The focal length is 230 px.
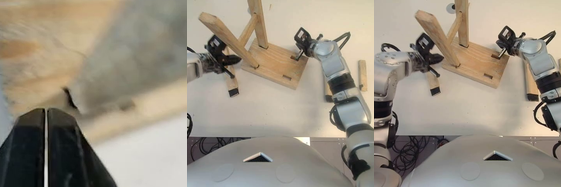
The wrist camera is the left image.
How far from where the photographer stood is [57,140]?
2.74 inches

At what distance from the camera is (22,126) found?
2.88 inches

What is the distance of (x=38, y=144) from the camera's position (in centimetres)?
6.7

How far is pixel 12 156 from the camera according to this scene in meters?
0.06

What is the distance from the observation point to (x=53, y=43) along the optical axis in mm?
123

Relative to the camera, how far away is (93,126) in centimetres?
12.5

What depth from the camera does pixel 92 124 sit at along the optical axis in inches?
4.89
